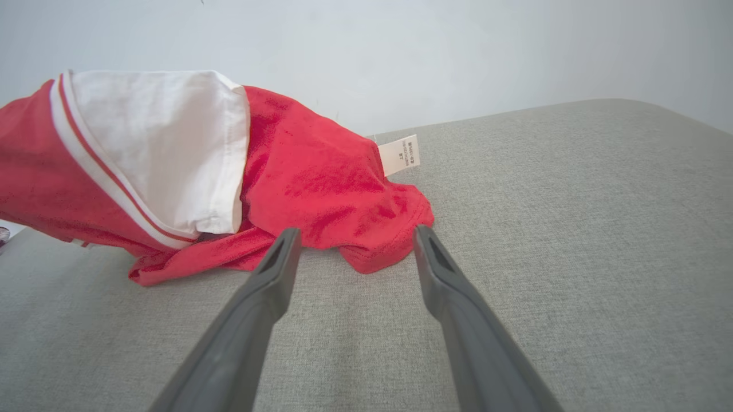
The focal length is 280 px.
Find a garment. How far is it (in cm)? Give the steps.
Position in the image: (156, 159)
Edge pixels: (216, 72), (216, 266)
Apparent size = 266 - 72 = 194 px
Physical size ~ 14.6 cm
Depth = focal length * physical size / apparent size = 280 * 14.6 / 194 = 21.1 cm
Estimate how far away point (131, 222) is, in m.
0.20
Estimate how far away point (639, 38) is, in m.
0.46
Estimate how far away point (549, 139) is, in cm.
30.2
